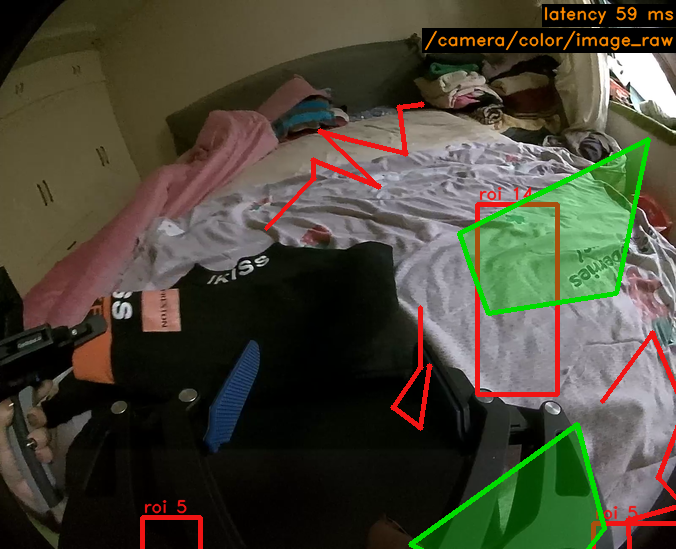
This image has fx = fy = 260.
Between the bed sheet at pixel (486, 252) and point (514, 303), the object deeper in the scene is the bed sheet at pixel (486, 252).
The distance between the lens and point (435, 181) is 42.2cm.
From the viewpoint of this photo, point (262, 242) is 38.7cm away.
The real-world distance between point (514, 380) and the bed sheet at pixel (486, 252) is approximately 15.3cm.
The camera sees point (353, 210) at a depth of 39.2cm.
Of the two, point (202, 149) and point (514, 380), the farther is point (202, 149).
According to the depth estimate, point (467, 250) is 26.3cm from the camera.
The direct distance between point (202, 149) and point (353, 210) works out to 117.7cm.
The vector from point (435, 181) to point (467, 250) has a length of 21.6cm.
